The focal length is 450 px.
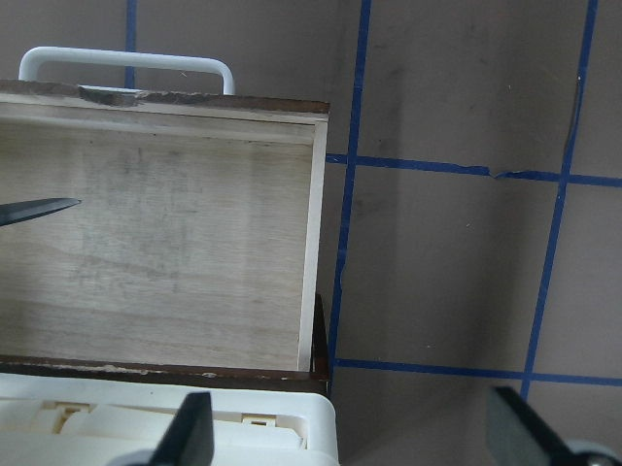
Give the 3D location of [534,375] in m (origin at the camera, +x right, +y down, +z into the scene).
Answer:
(0.260, 0.174, 0.537)

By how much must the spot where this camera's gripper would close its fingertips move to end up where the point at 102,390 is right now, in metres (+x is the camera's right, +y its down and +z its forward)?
(-0.154, 0.047, 0.139)

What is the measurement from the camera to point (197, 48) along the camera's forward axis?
0.473 m

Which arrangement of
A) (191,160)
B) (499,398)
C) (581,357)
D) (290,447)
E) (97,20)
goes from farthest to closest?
(581,357)
(97,20)
(191,160)
(290,447)
(499,398)

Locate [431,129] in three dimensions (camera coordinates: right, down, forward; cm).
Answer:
(12.4, -10.9, 48.7)

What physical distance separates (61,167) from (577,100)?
0.515 m

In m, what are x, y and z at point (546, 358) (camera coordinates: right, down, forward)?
(0.273, 0.153, 0.533)

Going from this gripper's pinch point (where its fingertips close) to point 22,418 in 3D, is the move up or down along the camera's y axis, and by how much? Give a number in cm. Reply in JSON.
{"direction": "down", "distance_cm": 5.4}

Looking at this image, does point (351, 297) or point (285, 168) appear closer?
point (285, 168)

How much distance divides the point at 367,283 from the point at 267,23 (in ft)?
0.992

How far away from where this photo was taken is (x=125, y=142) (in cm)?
37.5

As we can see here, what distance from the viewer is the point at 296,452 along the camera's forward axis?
262 millimetres

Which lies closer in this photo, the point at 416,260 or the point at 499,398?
the point at 499,398

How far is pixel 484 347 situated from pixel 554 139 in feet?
0.816

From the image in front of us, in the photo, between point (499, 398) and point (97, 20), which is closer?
point (499, 398)

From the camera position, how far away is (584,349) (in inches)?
20.92

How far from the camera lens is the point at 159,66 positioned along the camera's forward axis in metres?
0.356

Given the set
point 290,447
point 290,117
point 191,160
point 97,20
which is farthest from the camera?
point 97,20

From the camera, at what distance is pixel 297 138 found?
0.364 metres

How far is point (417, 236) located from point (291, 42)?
251mm

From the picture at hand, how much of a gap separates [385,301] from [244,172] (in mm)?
240

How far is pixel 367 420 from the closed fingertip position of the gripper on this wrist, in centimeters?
42.5

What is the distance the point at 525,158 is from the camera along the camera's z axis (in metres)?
0.494

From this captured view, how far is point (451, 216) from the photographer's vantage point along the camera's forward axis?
50.3cm

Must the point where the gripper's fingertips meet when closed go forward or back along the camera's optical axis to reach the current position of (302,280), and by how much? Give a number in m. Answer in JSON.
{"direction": "forward", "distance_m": 0.224}

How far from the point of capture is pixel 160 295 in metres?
0.383

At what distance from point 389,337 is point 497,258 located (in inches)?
6.03
